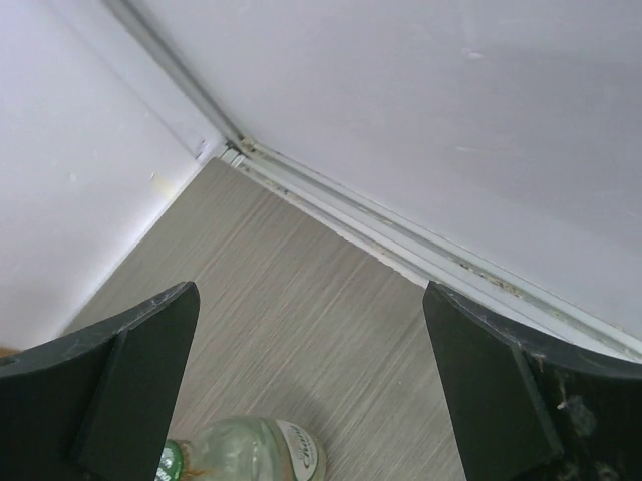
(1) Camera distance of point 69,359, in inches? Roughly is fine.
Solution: approx. 3 inches
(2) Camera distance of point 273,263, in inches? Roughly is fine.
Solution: approx. 18 inches
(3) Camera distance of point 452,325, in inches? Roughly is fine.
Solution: approx. 5 inches
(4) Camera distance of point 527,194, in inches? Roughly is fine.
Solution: approx. 10 inches
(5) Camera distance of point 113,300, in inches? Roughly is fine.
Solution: approx. 22 inches
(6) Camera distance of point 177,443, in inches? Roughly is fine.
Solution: approx. 9 inches
